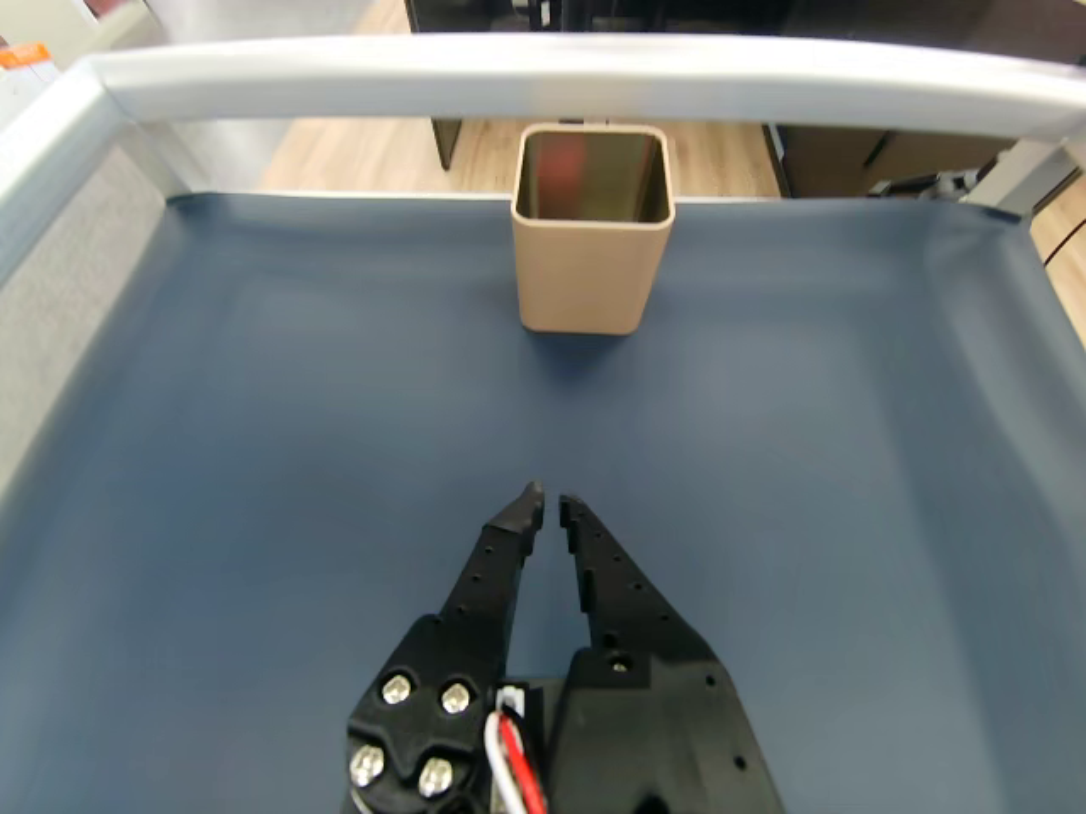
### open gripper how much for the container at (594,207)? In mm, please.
Best guess: 69mm.

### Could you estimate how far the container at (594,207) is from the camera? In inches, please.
That's 9.6in.

